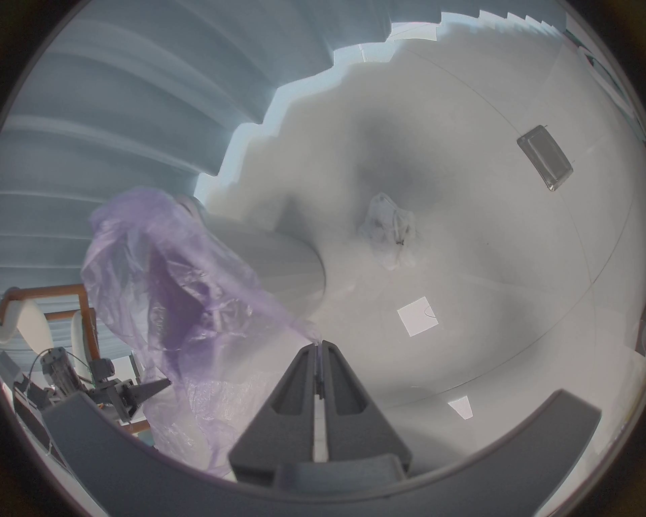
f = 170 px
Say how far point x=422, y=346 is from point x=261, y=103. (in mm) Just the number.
665
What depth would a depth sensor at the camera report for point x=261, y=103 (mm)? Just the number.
356
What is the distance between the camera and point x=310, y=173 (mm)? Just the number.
346
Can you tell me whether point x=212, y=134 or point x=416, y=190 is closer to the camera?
point x=416, y=190
